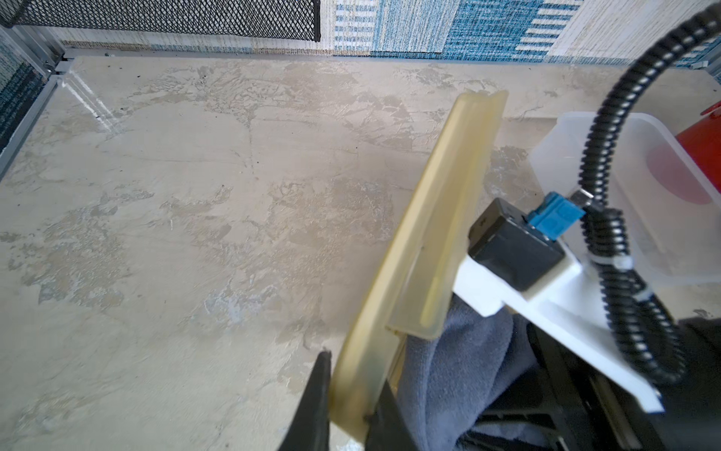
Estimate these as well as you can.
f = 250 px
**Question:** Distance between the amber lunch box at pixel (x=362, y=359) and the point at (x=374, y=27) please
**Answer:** About 47.3 cm.

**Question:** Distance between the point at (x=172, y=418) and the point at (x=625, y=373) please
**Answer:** About 28.2 cm.

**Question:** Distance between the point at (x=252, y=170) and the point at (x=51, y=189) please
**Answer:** About 20.9 cm.

